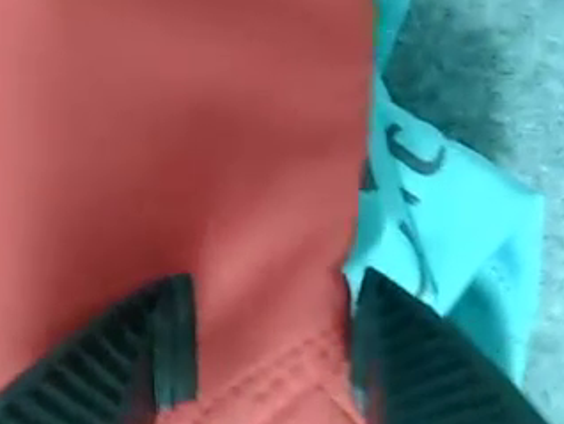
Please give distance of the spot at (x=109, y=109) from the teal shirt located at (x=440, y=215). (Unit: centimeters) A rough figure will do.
approximately 7 centimeters
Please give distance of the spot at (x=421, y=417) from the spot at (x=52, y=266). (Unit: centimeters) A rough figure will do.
approximately 7 centimeters
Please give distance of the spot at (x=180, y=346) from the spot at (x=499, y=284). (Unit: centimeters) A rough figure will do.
approximately 8 centimeters
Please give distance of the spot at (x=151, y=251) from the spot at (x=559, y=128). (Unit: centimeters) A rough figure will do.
approximately 11 centimeters
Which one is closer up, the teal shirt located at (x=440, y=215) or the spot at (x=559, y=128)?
the teal shirt located at (x=440, y=215)
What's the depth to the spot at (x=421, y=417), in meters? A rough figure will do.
approximately 0.10 meters
